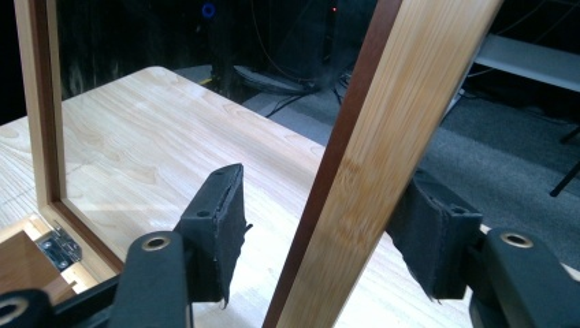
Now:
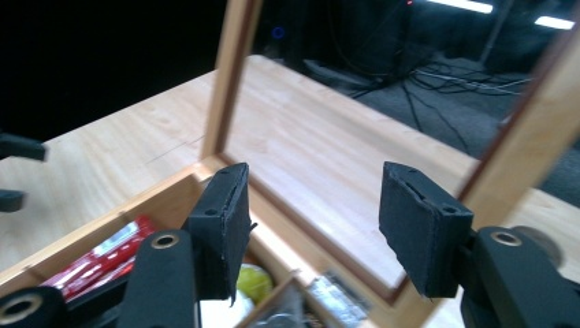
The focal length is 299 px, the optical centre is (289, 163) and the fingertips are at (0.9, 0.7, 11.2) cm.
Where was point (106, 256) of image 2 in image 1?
out of view
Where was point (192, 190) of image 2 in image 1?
[27, 251]
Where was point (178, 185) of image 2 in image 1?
[6, 245]
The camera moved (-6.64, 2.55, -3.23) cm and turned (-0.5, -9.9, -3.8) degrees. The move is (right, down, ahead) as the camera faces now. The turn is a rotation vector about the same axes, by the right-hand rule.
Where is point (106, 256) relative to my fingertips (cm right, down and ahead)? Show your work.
In image 1: out of view, so can't triangulate
Estimated depth ≈ 23.4 cm
Right of the camera ≈ -14.5 cm
Down from the camera ≈ 7.3 cm
From the fingertips = (right, down, depth) - fingertips = (-14.5, 7.3, 23.4) - (0.9, 0.7, 11.2) = (-15.4, 6.6, 12.2) cm
If I closed now, would that point be between the fingertips? no
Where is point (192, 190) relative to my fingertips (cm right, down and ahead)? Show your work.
In image 1: (27, 251)
Lens distortion: small
Without the rotation = (27, 251) rotated by (0.5, 9.9, 3.8) degrees = (103, 224)
Parallax in x = 103 - 192 = -89 px
Pixels from centre = 103 - 289 = -186 px
Depth = (focal length · move right - pixels from centre · move ahead) / parallax = (299 · (-6.64) - (-186) · (-3.23)) / (-89) = (-1985.36 - 600.78) / (-89) = -2586.14 / (-89) = 29.1 cm
Right of the camera = (x - centre x) · depth / focal length = (192 - 289) · 29.1 / 299 = -9.4 cm
Down from the camera = (y - centre y) · depth / focal length = (190 - 163) · 29.1 / 299 = 2.6 cm
From the fingertips = (right, down, depth) - fingertips = (-9.4, 2.6, 29.1) - (0.9, 0.7, 11.2) = (-10.3, 1.9, 17.9) cm
If I closed now, would that point be between the fingertips? no
